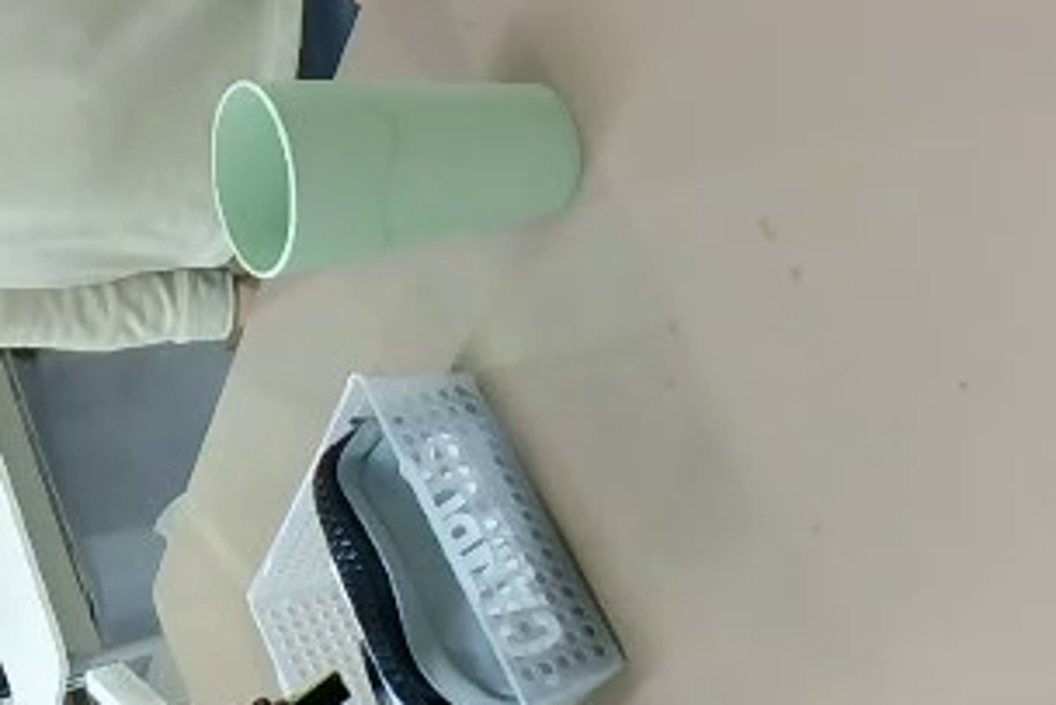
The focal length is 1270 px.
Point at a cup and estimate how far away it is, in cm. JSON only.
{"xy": [397, 178], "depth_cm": 48.7}
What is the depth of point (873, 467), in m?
0.452
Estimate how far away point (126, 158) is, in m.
0.778
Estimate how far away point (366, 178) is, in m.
0.480
